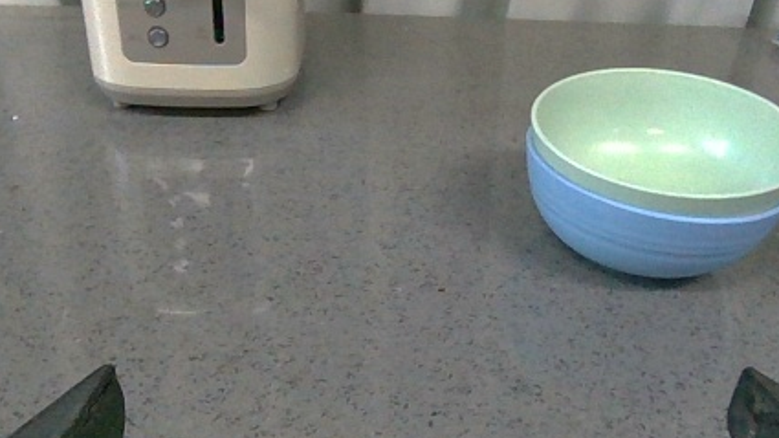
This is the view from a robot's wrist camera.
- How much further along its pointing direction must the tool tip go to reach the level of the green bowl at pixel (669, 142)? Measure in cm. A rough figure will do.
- Approximately 32 cm.
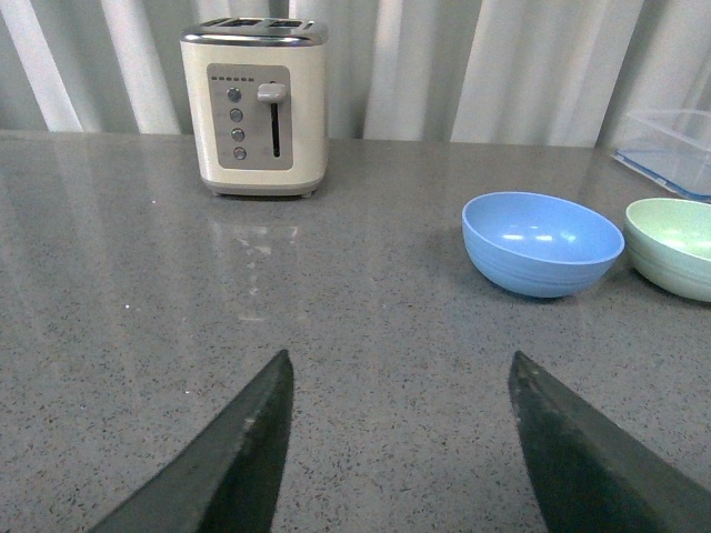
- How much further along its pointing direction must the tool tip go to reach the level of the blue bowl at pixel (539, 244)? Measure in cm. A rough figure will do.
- Approximately 30 cm.
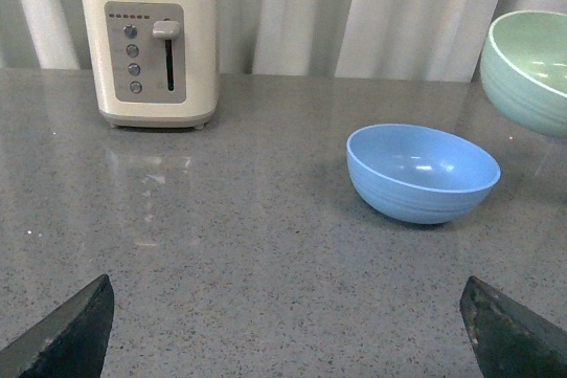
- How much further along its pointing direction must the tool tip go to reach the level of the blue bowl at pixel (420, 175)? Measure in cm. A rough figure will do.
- Approximately 30 cm.
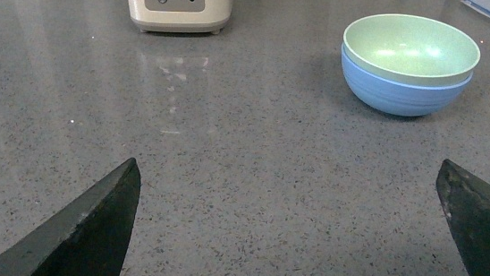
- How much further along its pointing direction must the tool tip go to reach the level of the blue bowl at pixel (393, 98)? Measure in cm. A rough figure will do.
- Approximately 21 cm.
